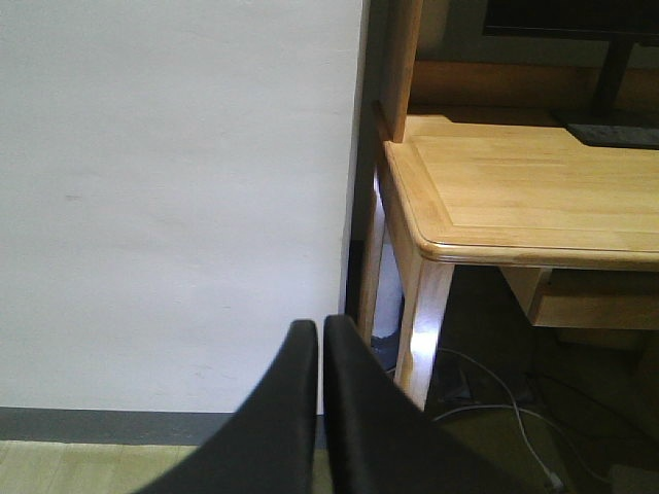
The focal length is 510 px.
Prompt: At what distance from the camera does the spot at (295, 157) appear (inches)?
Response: around 31.2 inches

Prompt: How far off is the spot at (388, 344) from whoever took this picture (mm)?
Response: around 1327 millimeters

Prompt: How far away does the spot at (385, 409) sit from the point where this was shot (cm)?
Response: around 7.9 centimeters

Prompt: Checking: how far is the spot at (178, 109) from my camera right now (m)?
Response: around 0.755 meters

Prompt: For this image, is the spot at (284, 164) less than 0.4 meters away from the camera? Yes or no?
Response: no

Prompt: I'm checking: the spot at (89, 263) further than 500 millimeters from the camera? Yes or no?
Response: yes

